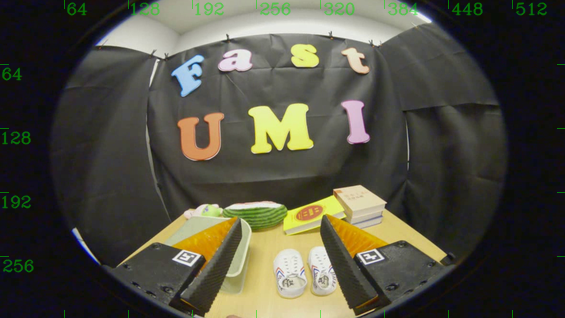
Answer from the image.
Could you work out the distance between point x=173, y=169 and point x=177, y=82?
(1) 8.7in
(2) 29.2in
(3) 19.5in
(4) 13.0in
(2) 29.2in
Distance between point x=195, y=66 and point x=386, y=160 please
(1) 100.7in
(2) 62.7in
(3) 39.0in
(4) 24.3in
(2) 62.7in
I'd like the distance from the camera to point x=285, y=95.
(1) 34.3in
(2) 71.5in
(1) 34.3in
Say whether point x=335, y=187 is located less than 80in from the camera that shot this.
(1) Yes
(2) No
(1) Yes
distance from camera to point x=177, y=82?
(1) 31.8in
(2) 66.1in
(1) 31.8in
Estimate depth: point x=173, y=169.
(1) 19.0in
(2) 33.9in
(2) 33.9in
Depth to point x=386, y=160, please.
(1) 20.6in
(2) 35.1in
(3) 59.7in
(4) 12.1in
(2) 35.1in
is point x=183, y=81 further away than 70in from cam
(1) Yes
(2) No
(2) No
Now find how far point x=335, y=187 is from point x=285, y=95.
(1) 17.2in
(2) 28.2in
(2) 28.2in
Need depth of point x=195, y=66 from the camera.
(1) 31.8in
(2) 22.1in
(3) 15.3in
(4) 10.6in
(1) 31.8in
